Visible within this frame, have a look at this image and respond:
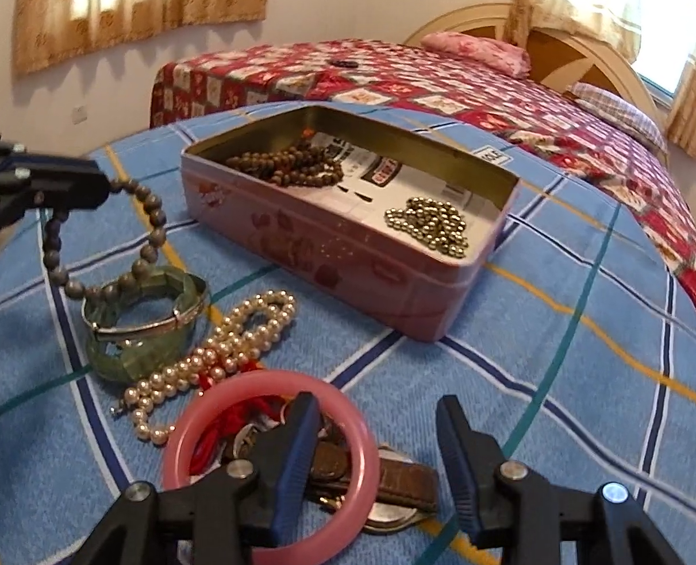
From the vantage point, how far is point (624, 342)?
0.175m

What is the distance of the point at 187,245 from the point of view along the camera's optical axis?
0.207m

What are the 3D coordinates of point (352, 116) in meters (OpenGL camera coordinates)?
(0.001, 0.148, -0.288)

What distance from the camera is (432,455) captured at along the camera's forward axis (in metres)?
0.126

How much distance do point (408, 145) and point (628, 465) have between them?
0.901 feet

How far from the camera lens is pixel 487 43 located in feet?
5.217

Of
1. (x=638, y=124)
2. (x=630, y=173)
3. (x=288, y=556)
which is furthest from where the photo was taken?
(x=638, y=124)

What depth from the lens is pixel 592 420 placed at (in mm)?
134

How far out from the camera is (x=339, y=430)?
113 mm

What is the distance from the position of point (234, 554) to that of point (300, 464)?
3.7 centimetres

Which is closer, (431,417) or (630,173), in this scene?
(431,417)

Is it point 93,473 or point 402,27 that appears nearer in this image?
point 93,473

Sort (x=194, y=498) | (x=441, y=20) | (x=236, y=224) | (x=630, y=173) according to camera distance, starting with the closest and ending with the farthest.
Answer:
(x=194, y=498) → (x=236, y=224) → (x=630, y=173) → (x=441, y=20)

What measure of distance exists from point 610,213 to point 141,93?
218.0 centimetres

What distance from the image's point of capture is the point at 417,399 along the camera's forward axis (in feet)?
0.478

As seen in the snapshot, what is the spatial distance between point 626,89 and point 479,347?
2.321 meters

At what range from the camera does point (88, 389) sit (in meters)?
0.122

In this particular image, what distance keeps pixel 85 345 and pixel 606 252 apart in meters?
0.373

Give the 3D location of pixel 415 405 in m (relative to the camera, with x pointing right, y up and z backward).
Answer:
(0.029, -0.053, -0.144)

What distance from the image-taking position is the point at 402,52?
1.408 metres

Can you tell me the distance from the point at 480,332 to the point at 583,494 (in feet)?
0.412

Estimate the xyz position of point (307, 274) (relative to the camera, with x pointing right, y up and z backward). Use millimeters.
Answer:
(-22, 4, -191)

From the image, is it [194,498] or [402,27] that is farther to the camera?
[402,27]
